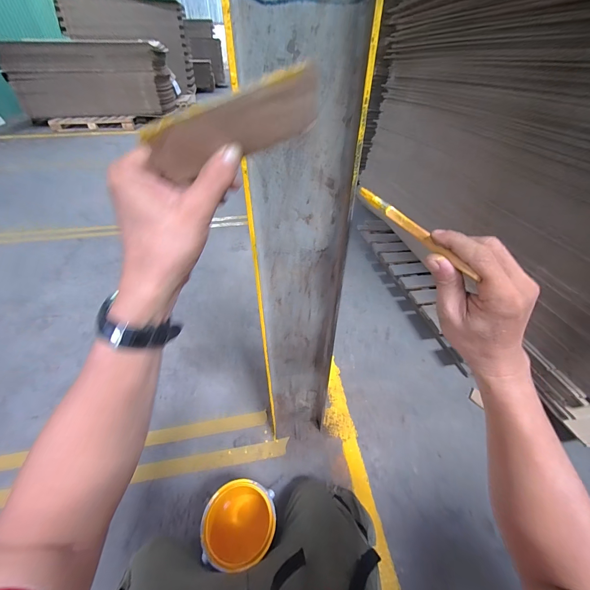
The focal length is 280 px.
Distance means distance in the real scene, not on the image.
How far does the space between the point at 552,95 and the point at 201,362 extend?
1.48 m

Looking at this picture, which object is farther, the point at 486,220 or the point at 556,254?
the point at 486,220

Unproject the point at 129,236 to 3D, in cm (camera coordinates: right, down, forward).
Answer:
(-11.9, -4.2, 20.6)

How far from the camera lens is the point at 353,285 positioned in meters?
1.50

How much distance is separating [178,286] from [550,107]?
1233mm

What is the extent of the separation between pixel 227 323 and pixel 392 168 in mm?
1368

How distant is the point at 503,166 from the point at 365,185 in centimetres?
105.6

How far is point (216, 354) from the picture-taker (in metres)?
1.17

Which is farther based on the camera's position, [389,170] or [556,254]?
[389,170]

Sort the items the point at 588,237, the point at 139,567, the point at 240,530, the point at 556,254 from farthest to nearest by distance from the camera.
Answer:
the point at 556,254
the point at 588,237
the point at 240,530
the point at 139,567

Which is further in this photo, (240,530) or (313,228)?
(240,530)

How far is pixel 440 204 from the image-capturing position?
1465mm

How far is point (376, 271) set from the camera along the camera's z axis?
1588 millimetres

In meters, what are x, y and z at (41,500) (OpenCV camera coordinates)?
(-0.195, 0.158, 0.219)

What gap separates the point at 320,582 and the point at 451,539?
0.41 meters

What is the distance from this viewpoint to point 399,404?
0.99 meters

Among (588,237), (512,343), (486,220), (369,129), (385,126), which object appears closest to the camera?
(512,343)

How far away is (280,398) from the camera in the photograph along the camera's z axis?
811mm

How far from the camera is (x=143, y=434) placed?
0.27m

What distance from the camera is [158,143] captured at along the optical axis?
197 mm

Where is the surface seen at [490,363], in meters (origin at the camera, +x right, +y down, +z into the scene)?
(0.183, 0.064, 0.266)

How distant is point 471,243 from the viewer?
0.791ft

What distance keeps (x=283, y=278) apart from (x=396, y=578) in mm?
771
